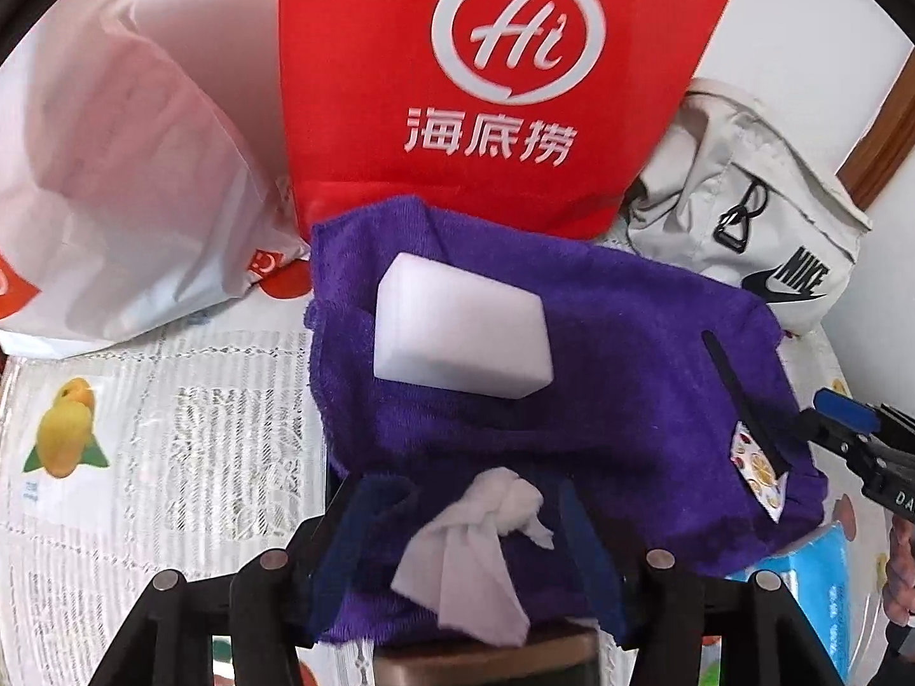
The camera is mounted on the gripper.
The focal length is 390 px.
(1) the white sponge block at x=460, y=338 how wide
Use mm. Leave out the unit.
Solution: 55
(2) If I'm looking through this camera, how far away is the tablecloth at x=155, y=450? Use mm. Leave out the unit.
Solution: 157
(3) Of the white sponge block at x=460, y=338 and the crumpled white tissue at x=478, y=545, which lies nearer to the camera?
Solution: crumpled white tissue
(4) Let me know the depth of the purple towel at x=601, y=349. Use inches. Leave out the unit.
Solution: 9.5
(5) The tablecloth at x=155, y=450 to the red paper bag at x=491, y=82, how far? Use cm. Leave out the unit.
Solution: 25.7
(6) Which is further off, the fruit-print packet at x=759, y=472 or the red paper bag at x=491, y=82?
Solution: fruit-print packet
